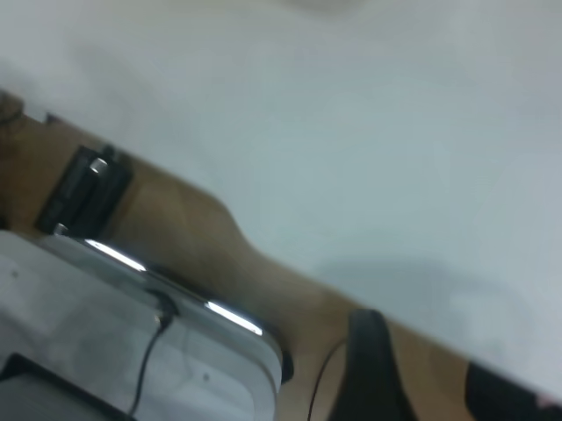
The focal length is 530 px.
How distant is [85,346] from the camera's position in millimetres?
391

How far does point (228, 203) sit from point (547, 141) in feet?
0.811

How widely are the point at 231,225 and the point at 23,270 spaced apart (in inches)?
6.22

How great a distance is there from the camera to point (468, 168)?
410 millimetres

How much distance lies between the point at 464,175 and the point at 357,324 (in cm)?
32.4

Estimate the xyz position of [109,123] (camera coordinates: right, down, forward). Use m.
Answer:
(-0.134, -0.074, 0.431)

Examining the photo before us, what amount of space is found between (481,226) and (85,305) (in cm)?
30.0

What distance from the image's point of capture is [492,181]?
0.408 metres

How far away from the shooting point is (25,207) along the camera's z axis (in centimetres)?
43.4

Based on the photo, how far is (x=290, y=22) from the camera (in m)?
0.429

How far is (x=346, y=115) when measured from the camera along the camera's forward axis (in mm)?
419

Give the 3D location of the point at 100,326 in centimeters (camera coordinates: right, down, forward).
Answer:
(-12.8, 8.1, 39.1)

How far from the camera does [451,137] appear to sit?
1.355 ft

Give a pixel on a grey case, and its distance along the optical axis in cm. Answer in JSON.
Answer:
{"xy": [105, 333], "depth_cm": 39.0}

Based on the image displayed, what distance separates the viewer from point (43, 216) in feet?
1.410
